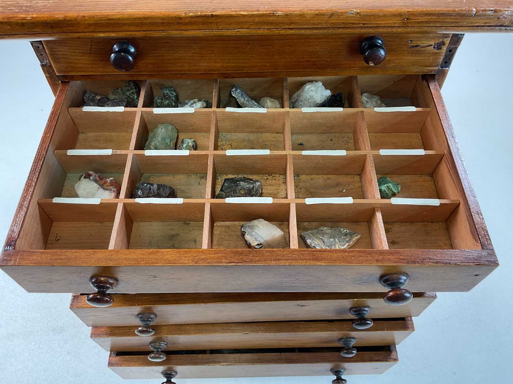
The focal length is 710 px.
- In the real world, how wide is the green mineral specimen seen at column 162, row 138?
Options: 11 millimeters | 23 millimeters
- 23 millimeters
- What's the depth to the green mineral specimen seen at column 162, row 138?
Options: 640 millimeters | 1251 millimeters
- 640 millimeters
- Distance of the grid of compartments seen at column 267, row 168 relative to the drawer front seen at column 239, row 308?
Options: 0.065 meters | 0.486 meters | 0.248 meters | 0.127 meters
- 0.127 meters
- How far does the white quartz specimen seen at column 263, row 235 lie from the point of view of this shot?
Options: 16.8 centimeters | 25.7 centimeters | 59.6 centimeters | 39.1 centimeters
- 59.6 centimeters
